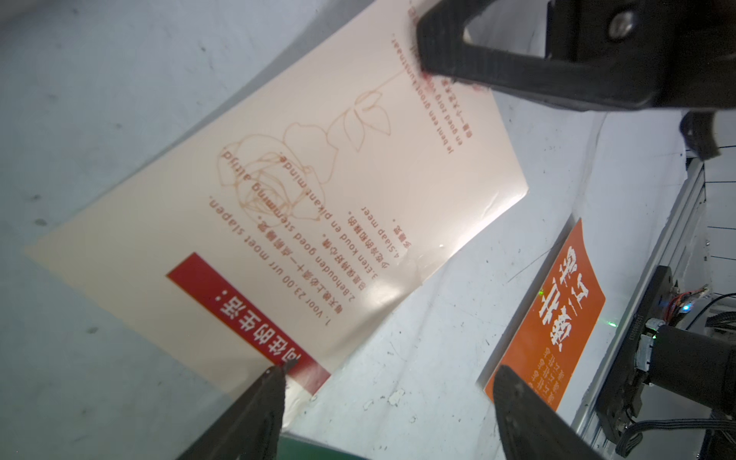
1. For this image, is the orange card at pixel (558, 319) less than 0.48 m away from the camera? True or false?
True
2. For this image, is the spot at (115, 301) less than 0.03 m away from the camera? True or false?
False
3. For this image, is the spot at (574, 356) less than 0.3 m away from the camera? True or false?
True
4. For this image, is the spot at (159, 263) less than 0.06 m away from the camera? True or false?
False
